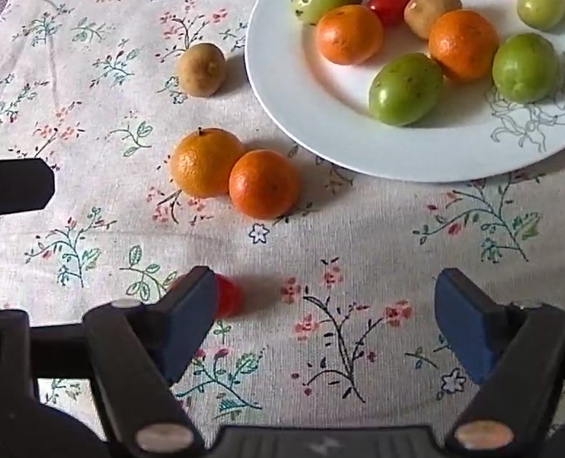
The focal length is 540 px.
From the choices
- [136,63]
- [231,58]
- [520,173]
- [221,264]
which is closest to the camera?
[520,173]

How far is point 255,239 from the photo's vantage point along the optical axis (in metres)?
0.238

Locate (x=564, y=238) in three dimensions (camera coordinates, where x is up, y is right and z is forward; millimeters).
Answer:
(-7, 111, 195)

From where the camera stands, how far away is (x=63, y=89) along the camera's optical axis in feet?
1.099

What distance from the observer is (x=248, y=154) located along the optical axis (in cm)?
23.1

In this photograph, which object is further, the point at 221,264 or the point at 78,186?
the point at 78,186

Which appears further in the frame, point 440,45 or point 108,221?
point 108,221

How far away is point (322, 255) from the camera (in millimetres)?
227

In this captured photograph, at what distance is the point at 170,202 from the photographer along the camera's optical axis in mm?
266

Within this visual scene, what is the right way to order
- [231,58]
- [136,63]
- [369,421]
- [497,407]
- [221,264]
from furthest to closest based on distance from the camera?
[136,63], [231,58], [221,264], [369,421], [497,407]

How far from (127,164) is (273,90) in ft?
0.298

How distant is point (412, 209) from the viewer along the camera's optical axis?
219mm

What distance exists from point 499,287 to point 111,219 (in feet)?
0.616

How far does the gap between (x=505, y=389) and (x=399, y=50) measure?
21.9cm

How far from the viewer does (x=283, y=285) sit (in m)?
0.225

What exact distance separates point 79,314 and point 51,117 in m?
0.145

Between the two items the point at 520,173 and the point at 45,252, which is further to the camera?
the point at 45,252

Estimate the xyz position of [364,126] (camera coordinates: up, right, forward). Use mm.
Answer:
(45, 37, 236)

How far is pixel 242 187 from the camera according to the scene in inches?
8.97

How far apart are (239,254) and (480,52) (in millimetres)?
138

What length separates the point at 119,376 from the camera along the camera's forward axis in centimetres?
7.5

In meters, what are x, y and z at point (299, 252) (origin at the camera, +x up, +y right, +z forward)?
(-0.010, 0.007, 0.230)
